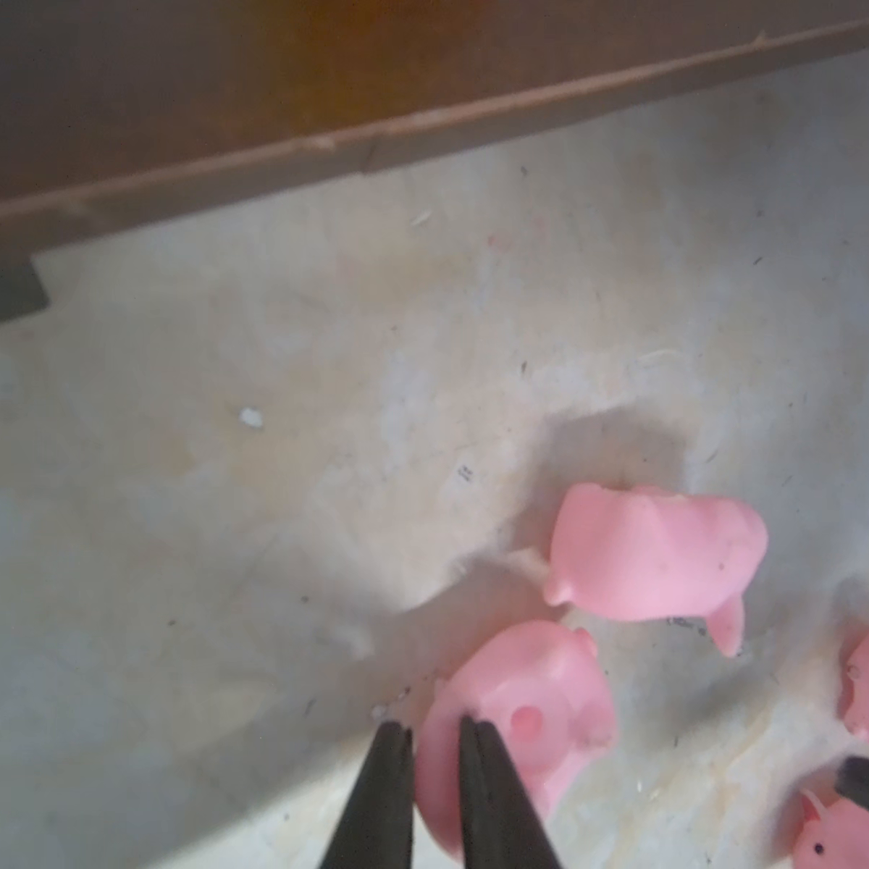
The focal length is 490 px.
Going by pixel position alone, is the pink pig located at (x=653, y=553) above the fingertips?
yes

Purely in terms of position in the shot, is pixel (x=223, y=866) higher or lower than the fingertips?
lower

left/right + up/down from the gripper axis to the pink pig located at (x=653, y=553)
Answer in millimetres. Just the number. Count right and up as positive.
(+45, +30)

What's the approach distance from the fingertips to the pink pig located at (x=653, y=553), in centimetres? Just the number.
1.3

